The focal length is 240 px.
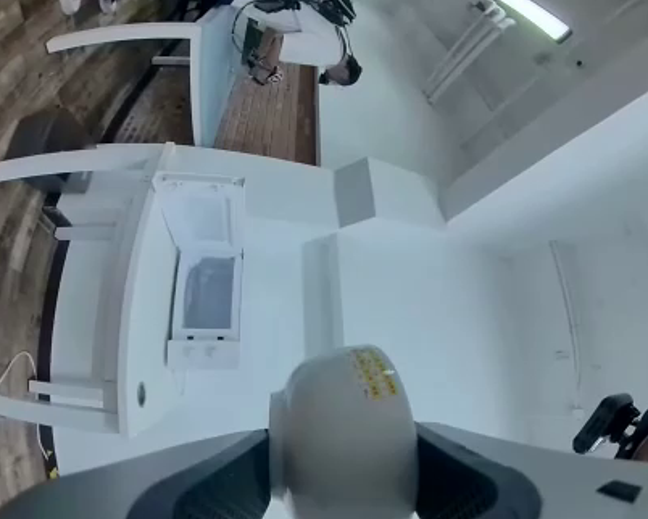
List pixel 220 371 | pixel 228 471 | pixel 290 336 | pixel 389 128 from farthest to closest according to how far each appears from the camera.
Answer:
pixel 389 128 → pixel 290 336 → pixel 220 371 → pixel 228 471

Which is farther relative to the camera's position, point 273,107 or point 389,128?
point 389,128

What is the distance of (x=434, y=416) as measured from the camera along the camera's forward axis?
102.6 centimetres

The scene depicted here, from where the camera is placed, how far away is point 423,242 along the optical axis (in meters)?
1.398

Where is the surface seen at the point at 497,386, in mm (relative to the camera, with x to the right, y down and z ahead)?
(1168, 814, 1251)

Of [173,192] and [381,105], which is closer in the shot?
[173,192]

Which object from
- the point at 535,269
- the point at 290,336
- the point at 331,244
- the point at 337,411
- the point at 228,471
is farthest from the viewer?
the point at 535,269

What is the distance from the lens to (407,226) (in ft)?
4.037

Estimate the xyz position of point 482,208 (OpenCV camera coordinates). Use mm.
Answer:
(860, -307, 1193)

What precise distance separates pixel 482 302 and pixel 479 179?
0.837 metres

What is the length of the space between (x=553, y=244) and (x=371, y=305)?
1523 millimetres

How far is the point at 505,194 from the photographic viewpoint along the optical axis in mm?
1064

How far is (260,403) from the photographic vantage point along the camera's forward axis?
0.952m

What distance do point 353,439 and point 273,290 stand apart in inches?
44.98

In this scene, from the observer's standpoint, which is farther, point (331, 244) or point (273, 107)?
point (273, 107)

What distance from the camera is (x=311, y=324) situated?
117.8cm

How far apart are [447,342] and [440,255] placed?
0.558 m

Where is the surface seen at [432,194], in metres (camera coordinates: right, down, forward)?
(0.650, -0.413, 1.402)

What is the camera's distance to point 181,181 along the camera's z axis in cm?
57.0

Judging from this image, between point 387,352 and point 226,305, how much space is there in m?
0.760

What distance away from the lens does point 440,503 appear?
5.3 centimetres

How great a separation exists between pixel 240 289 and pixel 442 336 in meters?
1.096

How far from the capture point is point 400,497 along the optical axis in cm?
6.3
